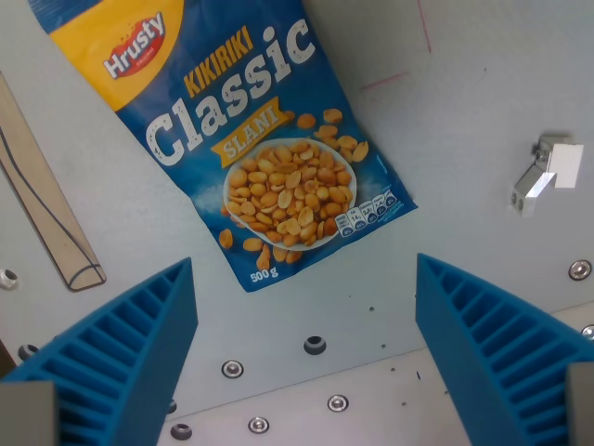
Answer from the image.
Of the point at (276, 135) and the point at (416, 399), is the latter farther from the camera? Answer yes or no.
Yes
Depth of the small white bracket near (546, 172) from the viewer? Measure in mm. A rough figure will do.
383
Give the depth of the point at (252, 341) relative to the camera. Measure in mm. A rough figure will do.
459
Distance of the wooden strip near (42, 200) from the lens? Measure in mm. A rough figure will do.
404
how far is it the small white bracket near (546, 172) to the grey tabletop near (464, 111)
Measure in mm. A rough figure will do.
68
